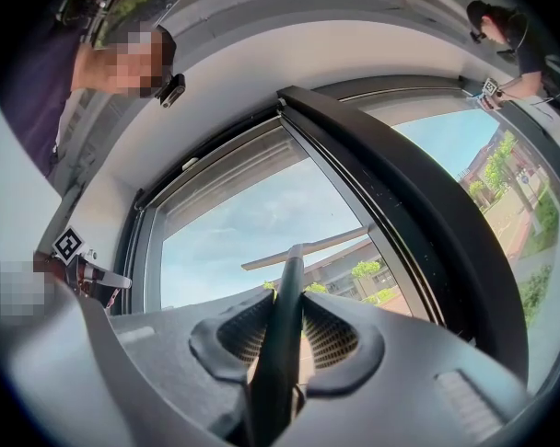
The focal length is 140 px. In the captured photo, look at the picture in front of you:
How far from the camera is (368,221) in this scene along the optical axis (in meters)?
0.188

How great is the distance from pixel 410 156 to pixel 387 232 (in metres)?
0.118

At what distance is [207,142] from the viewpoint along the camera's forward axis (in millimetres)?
457

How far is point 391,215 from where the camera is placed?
150 mm

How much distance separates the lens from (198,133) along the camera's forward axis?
0.518m

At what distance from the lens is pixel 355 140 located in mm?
208

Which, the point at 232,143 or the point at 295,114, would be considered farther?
the point at 232,143

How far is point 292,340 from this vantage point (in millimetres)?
71

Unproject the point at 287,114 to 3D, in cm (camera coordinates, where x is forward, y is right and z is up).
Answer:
(39.2, 2.1, 35.5)

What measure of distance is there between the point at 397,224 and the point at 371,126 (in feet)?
0.614

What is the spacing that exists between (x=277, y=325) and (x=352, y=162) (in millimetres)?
253

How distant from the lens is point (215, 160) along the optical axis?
1.782ft

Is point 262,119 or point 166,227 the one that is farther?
point 166,227

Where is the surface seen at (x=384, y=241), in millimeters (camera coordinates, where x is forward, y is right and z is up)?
(161, 141, -24)

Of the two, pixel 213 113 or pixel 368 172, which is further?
pixel 213 113

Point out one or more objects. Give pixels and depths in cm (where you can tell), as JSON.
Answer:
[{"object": "handle", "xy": [283, 314], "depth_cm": 8.7}, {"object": "blade", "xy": [307, 251]}]

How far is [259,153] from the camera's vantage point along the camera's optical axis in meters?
0.556

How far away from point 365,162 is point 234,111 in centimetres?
58.2
